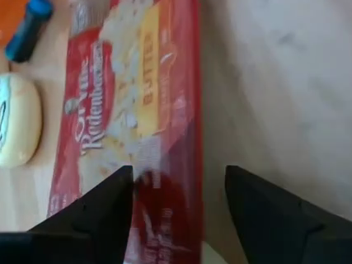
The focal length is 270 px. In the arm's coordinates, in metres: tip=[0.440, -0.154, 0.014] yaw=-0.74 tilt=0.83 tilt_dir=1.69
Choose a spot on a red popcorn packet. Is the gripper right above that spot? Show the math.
Red popcorn packet: pixel (127, 101)
Spot straight below the gripper: (178, 174)
Error right in the image ≈ -0.021 m
Error up in the image ≈ 0.032 m
Image right, in the arm's axes = (cos(yaw), sin(yaw)) = (cos(-0.74), sin(-0.74)) = (0.738, -0.674)
Image up, in the arm's axes = (-sin(yaw), cos(yaw)) = (0.674, 0.738)
Move = error right × image right + error up × image up = -0.021 × (0.738, -0.674) + 0.032 × (0.674, 0.738) = (0.006, 0.038) m
Goal = tip + move = (0.440, -0.154) + (0.006, 0.038) = (0.446, -0.116) m
Length of the move = √(0.006² + 0.038²) = 0.038 m
Lined up (within 0.02 m)? 0.038 ≥ 0.02, so no
